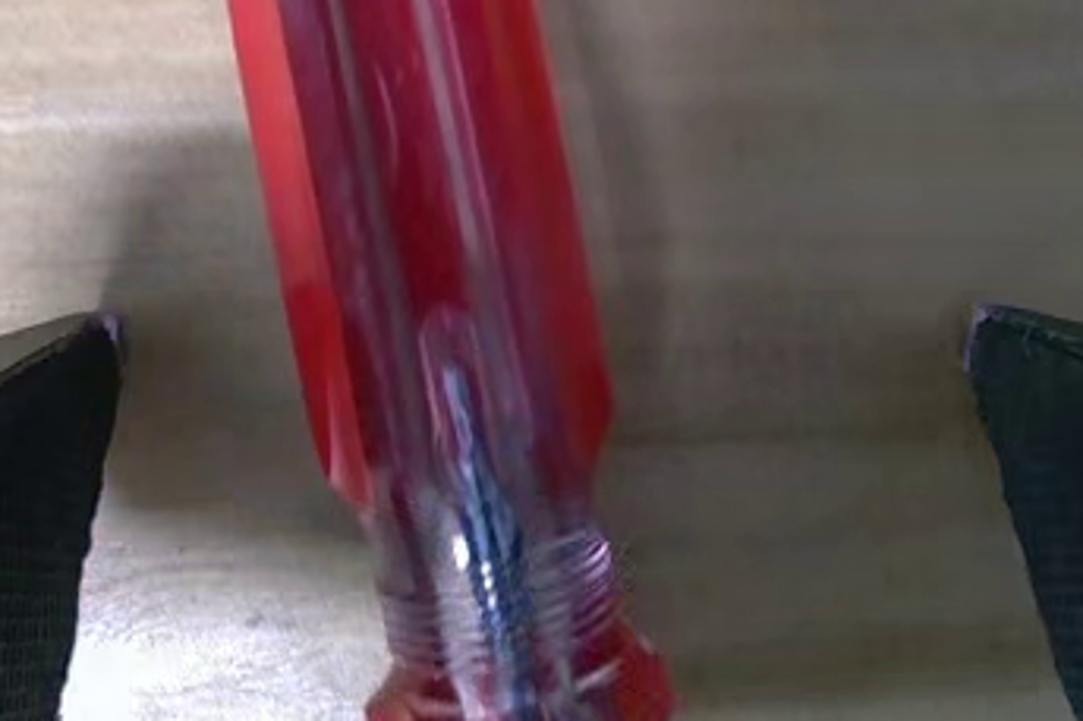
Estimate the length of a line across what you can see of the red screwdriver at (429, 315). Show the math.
Physical span: about 2.3 cm
Edge pixels: (294, 342), (591, 284)
Span in pixels = sqrt((591 - 294)^2 + (342 - 284)^2) = 303 px
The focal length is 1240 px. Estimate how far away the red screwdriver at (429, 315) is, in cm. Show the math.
Distance = focal length * physical span / span in pixels = 1240 * 2.3 / 303 = 9.4 cm
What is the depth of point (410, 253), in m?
0.090
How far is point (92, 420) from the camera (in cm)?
9.1
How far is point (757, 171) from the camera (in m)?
0.107
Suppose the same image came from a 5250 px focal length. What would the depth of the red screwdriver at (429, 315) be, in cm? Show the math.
Distance = focal length * physical span / span in pixels = 5250 * 2.3 / 303 = 39.9 cm
